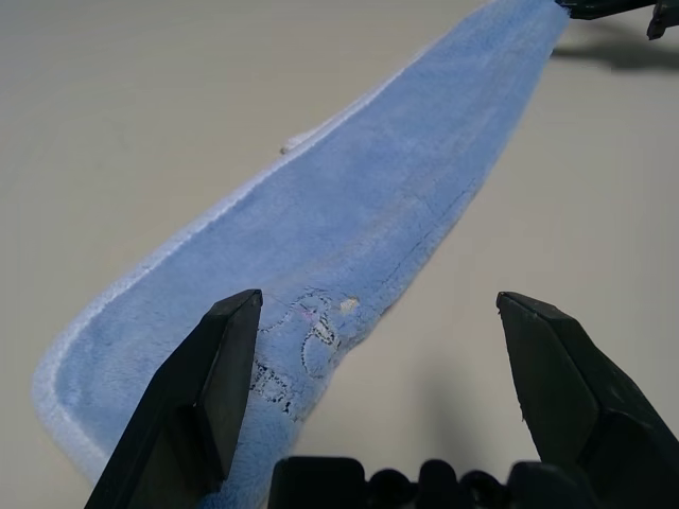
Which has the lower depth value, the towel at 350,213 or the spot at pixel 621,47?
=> The towel at 350,213
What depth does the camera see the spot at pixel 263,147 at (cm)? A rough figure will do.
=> 27 cm
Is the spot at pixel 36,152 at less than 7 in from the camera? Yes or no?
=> No
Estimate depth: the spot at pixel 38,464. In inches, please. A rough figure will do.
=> 6 in
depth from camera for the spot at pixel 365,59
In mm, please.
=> 355 mm
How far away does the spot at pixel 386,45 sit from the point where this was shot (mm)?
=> 375 mm
